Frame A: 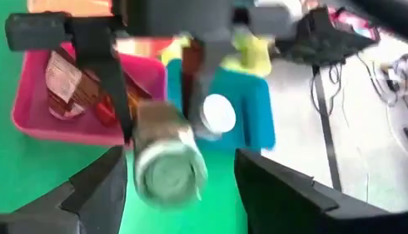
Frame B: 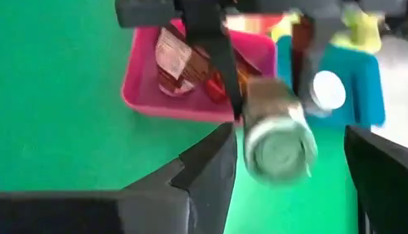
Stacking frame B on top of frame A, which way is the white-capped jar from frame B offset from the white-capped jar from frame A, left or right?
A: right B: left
A
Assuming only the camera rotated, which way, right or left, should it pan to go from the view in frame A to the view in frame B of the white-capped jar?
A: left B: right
A
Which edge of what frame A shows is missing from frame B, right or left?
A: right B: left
A
